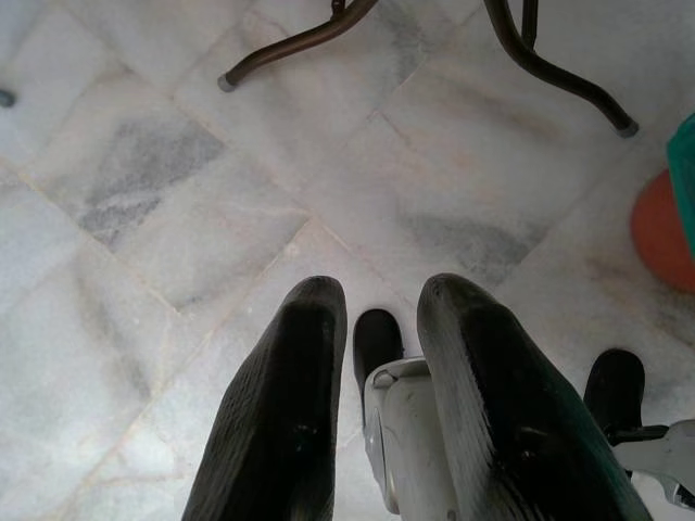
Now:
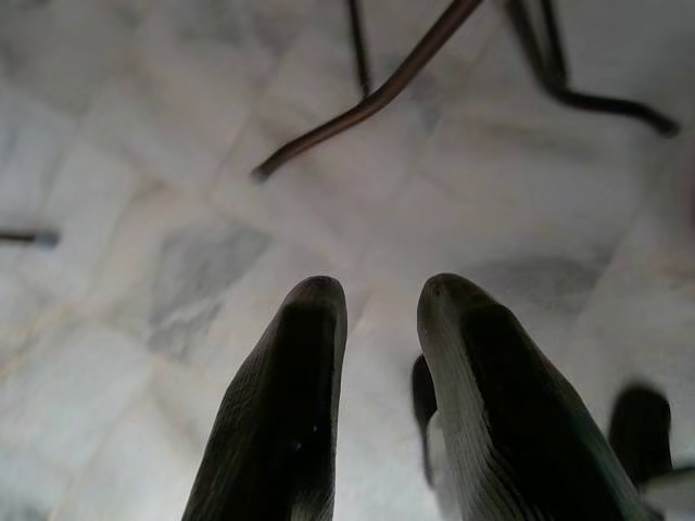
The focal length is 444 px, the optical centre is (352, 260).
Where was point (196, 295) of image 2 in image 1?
[138, 185]
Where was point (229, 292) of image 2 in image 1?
[171, 188]
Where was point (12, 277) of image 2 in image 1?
out of view
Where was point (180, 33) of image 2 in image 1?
out of view
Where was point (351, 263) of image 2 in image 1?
[295, 186]
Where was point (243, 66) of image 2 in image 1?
out of view
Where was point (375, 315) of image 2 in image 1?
[305, 241]
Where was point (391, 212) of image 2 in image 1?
[346, 146]
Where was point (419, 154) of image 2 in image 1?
[387, 98]
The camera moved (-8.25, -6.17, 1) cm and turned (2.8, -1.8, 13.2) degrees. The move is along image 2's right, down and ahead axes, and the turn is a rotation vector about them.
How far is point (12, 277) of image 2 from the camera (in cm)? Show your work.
Match in image 1: out of view, so can't triangulate
Estimated depth ≈ 76.6 cm
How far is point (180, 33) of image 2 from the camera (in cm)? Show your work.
Match in image 1: out of view, so can't triangulate
Estimated depth ≈ 81.3 cm
